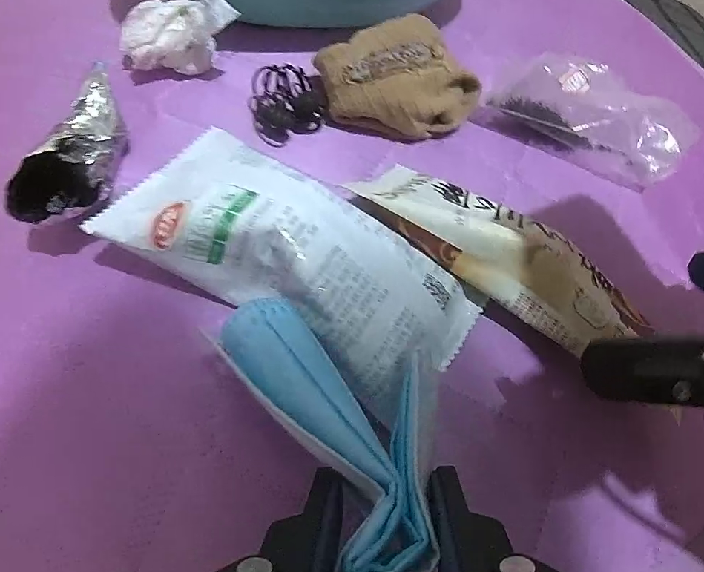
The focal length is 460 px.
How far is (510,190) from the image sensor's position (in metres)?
0.212

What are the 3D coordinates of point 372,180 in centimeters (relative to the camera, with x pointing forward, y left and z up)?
(20.1, -0.9, 4.7)

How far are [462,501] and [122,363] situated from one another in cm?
12.1

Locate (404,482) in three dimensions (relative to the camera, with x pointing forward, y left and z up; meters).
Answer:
(0.097, -0.012, -0.045)

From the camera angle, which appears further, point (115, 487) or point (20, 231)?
point (20, 231)

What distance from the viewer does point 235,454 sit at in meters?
0.137

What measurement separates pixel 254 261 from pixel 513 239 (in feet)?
0.300

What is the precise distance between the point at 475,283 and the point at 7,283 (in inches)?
7.54

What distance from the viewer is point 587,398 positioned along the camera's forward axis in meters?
0.164

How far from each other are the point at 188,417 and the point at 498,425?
10.9cm

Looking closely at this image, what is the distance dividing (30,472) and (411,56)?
238mm

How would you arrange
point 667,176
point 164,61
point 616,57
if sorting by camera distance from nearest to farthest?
1. point 164,61
2. point 667,176
3. point 616,57

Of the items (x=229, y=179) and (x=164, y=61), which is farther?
(x=164, y=61)

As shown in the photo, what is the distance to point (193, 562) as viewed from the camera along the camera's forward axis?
4.62 inches

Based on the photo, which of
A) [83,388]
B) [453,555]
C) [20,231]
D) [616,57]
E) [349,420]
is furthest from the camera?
[616,57]

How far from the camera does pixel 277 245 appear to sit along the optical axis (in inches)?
5.46

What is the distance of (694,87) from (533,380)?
1.313ft

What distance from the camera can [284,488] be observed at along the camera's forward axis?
13.4 cm

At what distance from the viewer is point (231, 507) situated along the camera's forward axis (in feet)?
0.420

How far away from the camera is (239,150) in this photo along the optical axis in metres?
0.168

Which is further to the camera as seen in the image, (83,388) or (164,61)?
(164,61)

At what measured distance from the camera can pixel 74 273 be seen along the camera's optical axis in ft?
0.522

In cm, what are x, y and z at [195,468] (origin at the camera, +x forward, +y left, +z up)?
(13.2, 5.1, -5.7)
